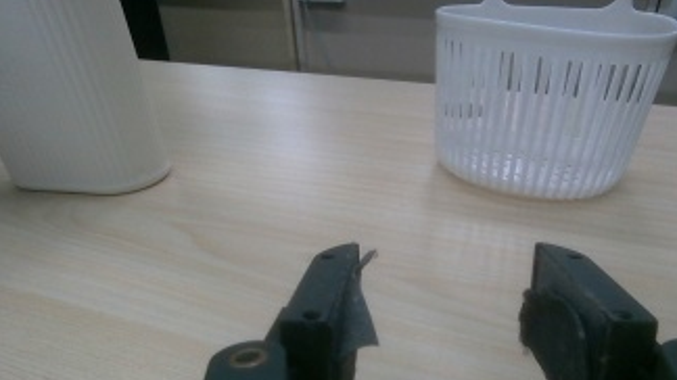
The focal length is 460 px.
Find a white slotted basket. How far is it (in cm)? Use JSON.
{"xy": [550, 69], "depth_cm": 22.9}
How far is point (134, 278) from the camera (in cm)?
21.0
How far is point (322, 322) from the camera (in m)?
0.07
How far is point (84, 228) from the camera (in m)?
0.24
